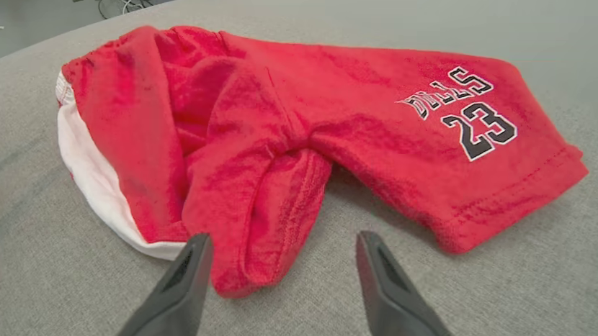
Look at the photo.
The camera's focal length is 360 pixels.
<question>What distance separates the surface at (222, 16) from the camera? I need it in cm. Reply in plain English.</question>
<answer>Its depth is about 50.7 cm.</answer>
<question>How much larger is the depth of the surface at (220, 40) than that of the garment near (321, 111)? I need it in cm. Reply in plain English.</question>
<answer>by 7.1 cm</answer>
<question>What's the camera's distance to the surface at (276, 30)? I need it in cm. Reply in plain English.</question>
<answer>Estimated at 46.0 cm.</answer>
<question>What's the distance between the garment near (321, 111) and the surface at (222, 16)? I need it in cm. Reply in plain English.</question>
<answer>My estimate is 38.9 cm.</answer>
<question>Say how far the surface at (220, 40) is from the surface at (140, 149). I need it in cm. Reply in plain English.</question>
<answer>11.4 cm</answer>
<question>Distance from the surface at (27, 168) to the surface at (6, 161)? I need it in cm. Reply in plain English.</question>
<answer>Just about 2.6 cm.</answer>
